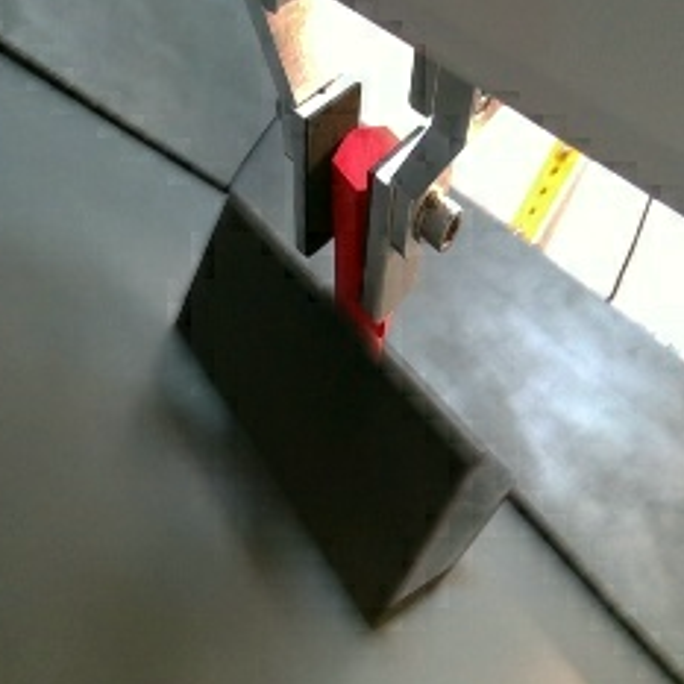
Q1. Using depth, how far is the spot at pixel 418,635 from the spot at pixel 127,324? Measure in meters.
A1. around 0.127 meters

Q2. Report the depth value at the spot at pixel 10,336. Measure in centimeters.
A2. around 11.8 centimeters

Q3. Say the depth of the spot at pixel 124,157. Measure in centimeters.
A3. around 34.2 centimeters

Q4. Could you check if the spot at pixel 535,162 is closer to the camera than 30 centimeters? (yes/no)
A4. no

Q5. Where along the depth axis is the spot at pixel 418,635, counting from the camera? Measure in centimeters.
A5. around 14.1 centimeters

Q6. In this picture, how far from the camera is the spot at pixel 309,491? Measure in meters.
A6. around 0.144 meters

